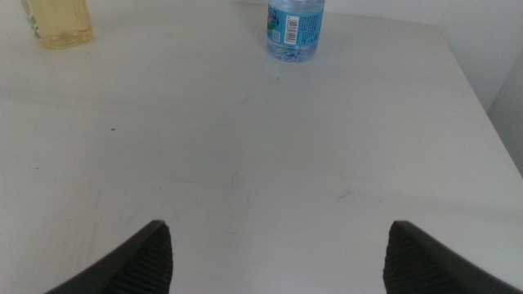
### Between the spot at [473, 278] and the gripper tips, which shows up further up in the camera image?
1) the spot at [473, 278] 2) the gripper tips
2)

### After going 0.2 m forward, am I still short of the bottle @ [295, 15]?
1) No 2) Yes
2)

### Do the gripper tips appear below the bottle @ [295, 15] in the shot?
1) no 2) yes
2)

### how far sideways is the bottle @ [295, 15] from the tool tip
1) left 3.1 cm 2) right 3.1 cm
2)

